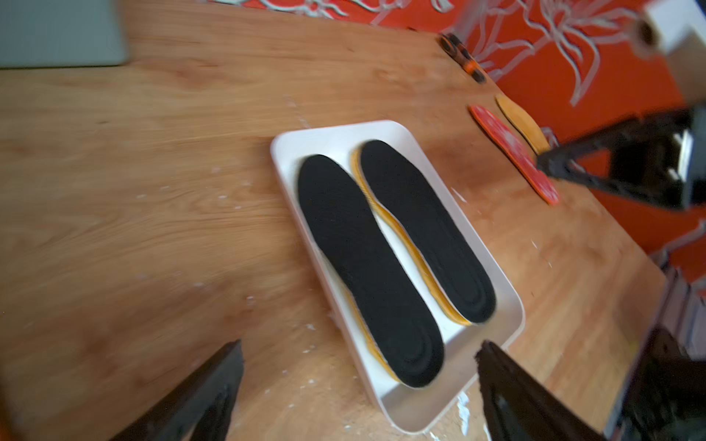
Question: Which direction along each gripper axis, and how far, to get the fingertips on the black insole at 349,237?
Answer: left 0.007m, then down 0.045m, then forward 0.150m

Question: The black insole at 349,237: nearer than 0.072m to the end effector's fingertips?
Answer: no

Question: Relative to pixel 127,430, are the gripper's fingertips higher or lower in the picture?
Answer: higher

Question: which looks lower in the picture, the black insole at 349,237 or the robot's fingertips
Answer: the robot's fingertips

